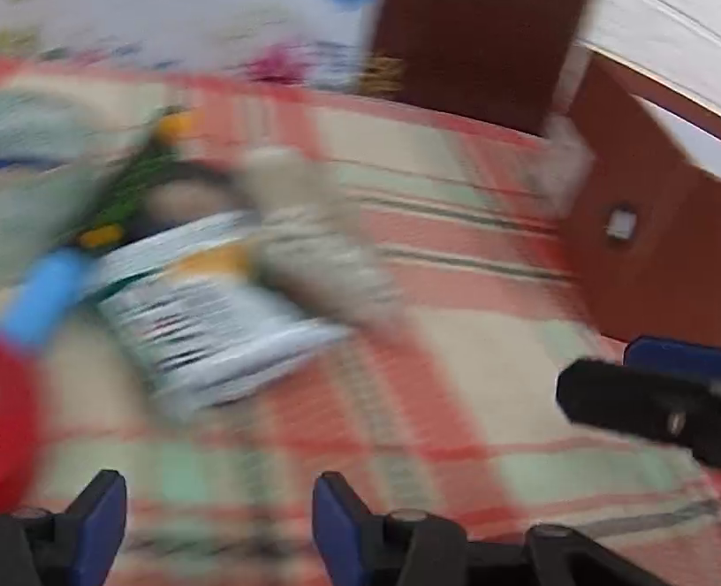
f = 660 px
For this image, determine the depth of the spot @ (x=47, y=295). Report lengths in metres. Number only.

0.188

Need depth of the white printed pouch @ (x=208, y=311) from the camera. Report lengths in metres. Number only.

0.199

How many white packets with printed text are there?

There is one white packet with printed text.

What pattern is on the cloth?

plaid of stripes and checks

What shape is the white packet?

It is roughly rectangular.

